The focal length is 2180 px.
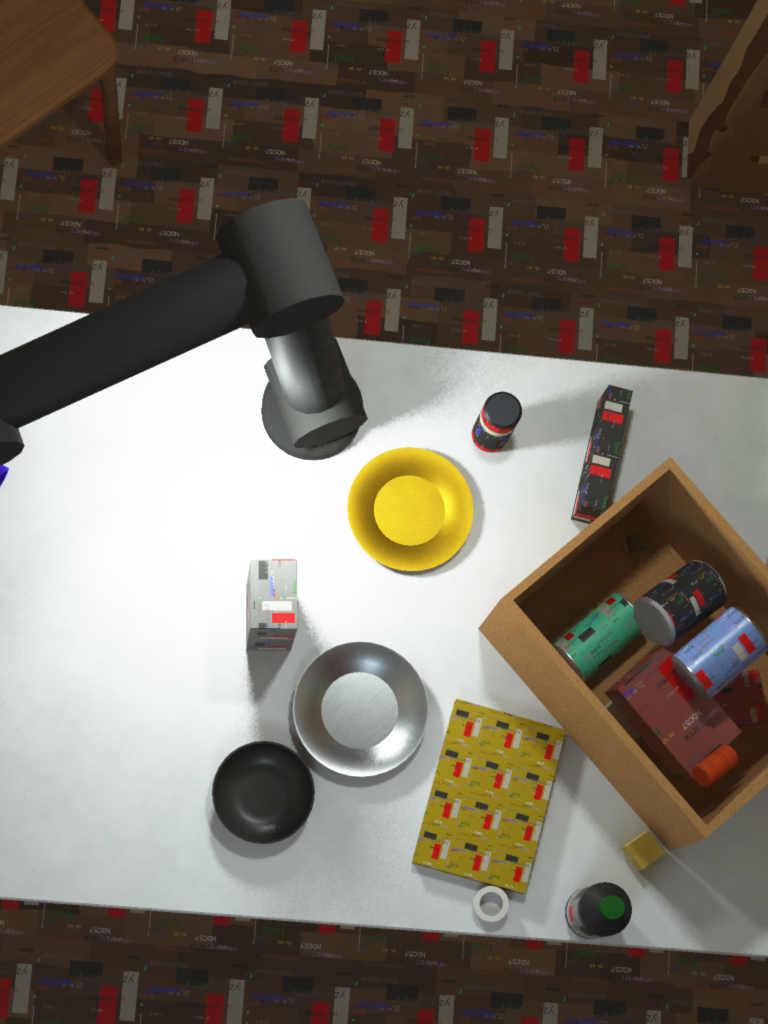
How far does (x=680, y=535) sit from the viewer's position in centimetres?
300.6

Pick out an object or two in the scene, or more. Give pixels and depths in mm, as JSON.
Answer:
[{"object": "book", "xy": [489, 796], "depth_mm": 2949}, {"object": "box", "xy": [671, 713], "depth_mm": 2869}]

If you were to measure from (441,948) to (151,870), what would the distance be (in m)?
1.047

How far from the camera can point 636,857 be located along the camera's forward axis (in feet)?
9.612

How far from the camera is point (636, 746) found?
277.9cm

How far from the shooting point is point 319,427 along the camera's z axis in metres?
2.911

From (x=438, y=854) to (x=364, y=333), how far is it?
1.394m

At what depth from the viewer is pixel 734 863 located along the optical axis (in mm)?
2978

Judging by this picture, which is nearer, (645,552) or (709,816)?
(709,816)

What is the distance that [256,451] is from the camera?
9.999ft

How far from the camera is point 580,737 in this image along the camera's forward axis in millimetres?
2952

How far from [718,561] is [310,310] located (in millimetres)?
835

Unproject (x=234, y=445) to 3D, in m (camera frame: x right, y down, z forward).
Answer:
(-0.209, -0.093, 3.047)

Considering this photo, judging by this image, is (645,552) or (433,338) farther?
(433,338)

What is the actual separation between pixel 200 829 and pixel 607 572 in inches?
26.30

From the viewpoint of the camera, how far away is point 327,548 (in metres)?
3.026

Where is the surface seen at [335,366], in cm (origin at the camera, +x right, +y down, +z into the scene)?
(-6.2, -18.5, 277.0)

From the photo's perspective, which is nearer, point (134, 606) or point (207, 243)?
point (134, 606)
